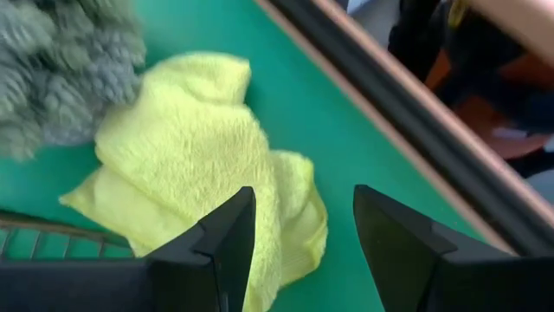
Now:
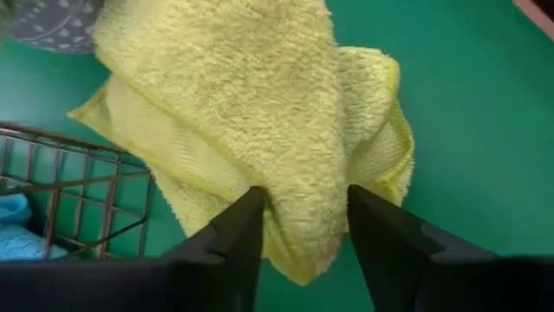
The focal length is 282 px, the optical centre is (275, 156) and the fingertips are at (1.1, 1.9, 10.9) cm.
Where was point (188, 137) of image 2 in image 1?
[167, 218]
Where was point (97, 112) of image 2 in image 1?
[84, 196]
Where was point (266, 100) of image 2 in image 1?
[226, 191]
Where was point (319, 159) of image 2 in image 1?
[265, 230]
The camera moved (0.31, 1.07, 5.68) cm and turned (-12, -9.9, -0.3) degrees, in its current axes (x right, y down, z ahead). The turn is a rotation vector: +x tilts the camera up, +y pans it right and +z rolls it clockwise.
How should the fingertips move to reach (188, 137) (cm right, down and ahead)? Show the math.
In image 1: (167, 218)
Lens distortion: small
Corrected for the turn = (167, 218) rotated by (12, 9.9, 0.3) degrees = (222, 156)
Disparity in x = 222 - 188 = 34 px
Pixels from centre = 222 - 275 = -53 px
Depth = (focal length · move right - pixels from centre · move ahead) / disparity = (282 · 0.31 - (-53) · 5.68) / 34 = (87.42 - (-301.04)) / 34 = 388.46 / 34 = 11.4 cm
Right of the camera = (x - centre x) · depth / focal length = (188 - 275) · 11.4 / 282 = -3.5 cm
Down from the camera = (y - centre y) · depth / focal length = (137 - 156) · 11.4 / 282 = -0.8 cm
Offset = (right, down, depth) - fingertips = (-3.5, -0.8, 11.4) - (1.1, 1.9, 10.9) = (-4.6, -2.7, 0.5) cm
Is that point where the fingertips would close? no
